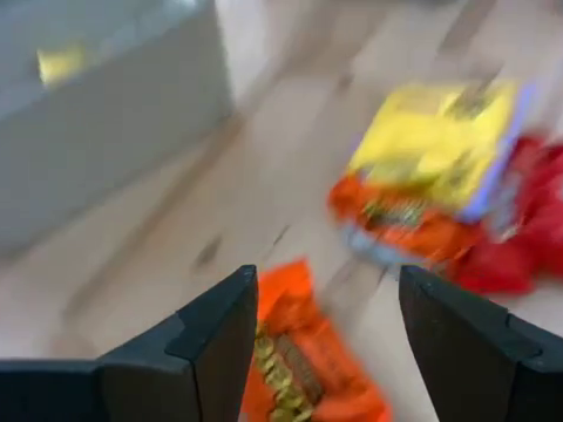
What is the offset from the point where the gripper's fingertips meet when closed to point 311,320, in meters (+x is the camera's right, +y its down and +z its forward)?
(-0.001, 0.028, 0.055)

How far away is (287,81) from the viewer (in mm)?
260

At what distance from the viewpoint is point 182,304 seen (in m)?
0.191

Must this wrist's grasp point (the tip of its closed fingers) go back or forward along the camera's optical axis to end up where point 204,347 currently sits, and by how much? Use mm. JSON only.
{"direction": "back", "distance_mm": 46}

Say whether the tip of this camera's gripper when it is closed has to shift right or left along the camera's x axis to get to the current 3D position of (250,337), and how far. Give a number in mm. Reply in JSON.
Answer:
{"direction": "left", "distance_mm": 22}

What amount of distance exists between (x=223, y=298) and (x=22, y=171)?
6.06 inches

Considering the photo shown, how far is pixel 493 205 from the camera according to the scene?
0.171m

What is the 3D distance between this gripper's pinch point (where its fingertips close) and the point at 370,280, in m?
0.082

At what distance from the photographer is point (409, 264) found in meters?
0.173

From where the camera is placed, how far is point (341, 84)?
0.827 ft

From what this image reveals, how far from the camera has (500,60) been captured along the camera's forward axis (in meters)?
0.245

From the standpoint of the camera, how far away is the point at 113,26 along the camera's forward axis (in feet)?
0.944

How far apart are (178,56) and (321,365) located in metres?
0.159

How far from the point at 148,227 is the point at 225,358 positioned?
15.8 centimetres

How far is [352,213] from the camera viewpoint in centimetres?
18.9

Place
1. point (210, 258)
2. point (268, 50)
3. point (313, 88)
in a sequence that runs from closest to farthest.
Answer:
point (210, 258) < point (313, 88) < point (268, 50)

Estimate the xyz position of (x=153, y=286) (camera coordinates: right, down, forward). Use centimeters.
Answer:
(-6.6, 3.9, 19.8)

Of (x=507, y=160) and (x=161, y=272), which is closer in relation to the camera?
(x=507, y=160)

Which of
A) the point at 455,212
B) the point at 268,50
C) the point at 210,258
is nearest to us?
the point at 455,212

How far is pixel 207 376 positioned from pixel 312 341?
4.04 inches

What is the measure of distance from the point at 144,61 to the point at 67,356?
0.481 ft

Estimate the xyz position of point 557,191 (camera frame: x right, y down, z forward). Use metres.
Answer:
(0.129, -0.009, 0.171)

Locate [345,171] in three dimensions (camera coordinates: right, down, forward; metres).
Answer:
(0.037, -0.022, 0.217)

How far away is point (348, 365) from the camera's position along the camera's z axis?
156 mm

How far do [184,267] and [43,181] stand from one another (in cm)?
8.3

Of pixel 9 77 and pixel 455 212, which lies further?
pixel 9 77

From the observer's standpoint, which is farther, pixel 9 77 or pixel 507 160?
pixel 9 77
